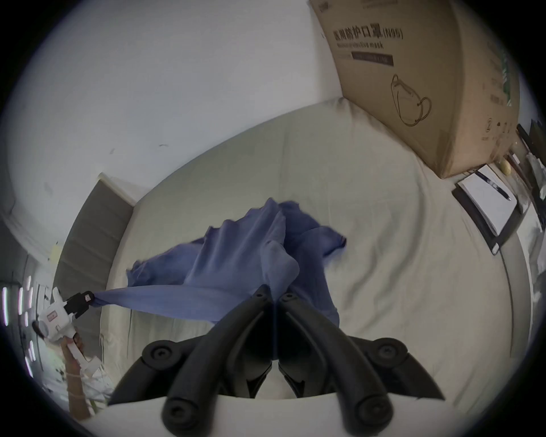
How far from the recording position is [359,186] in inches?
11.58

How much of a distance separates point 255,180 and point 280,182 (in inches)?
3.13

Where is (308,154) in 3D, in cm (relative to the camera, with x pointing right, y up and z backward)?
(9.7, 17.5, -40.8)

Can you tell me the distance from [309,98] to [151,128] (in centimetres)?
80.5

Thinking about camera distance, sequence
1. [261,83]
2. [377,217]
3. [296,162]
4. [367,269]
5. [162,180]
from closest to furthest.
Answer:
[367,269]
[377,217]
[296,162]
[261,83]
[162,180]

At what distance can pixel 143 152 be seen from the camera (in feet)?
2.258

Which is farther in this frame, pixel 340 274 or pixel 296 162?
pixel 296 162

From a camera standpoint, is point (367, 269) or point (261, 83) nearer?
point (367, 269)

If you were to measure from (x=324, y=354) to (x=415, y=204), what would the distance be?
31.3 cm

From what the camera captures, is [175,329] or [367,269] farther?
[175,329]

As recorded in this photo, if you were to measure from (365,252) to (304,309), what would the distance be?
200 millimetres

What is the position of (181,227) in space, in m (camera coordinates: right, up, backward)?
(-0.283, -0.025, -0.454)

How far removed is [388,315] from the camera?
162mm

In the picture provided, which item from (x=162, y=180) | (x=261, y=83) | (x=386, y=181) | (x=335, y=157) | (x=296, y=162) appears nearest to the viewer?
(x=386, y=181)

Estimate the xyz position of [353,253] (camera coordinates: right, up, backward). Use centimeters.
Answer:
(12.7, -5.5, -23.3)

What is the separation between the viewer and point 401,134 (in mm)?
310

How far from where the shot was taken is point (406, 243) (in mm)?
201

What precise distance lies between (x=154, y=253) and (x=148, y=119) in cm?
66.3

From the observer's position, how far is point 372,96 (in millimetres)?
352

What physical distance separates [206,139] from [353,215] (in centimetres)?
76.8

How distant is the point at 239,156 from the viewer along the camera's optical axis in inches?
21.71

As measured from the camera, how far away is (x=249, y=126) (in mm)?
691

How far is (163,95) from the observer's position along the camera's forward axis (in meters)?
0.483
